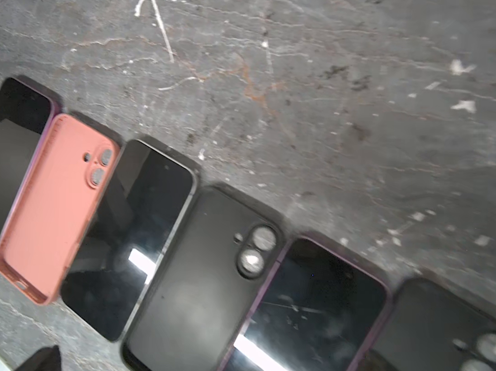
In a list sorted by decreasing x-coordinate, would an object exactly at the image centre come before or after the pink phone case at pixel (60, 194)? before
Would you disagree or agree that, from the camera's view, the purple-edged phone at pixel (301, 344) is not on the gripper's right? disagree
If the camera were rotated 180 degrees about its viewing axis, would the purple-edged phone appear to the left of the gripper? yes
